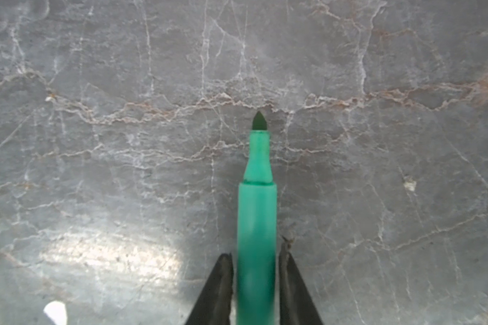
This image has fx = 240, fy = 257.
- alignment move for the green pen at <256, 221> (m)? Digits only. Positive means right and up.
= (+0.00, +0.02)
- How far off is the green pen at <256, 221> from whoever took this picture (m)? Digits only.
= 0.09
